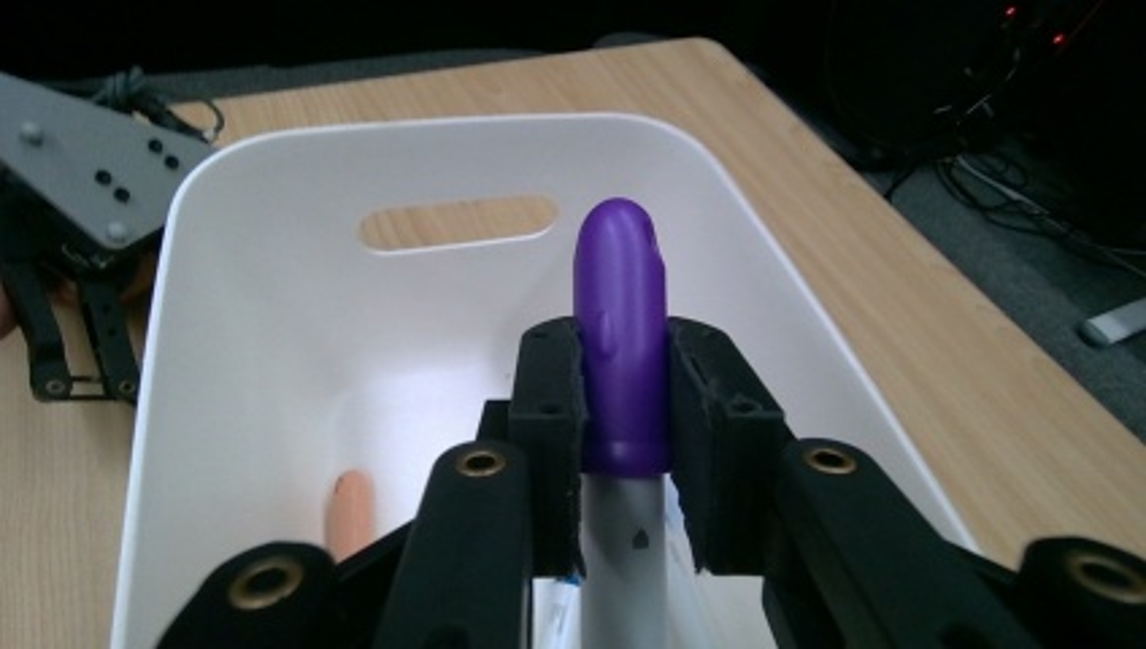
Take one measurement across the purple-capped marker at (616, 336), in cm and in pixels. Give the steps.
True span ≈ 1.4 cm
Opposite edges: (582, 337), (666, 336)
Apparent span = √((666 − 582)² + (337 − 336)²) = 84 px
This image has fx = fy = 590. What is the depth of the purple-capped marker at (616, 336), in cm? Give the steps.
Depth = focal length × true span ÷ apparent span = 590 × 1.4 ÷ 84 = 9.8 cm
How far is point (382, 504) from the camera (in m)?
0.26
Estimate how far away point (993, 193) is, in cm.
159.9
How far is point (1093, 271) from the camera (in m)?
1.47
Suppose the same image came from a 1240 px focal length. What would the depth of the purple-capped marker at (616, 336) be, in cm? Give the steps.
Depth = focal length × true span ÷ apparent span = 1240 × 1.4 ÷ 84 = 20.7 cm
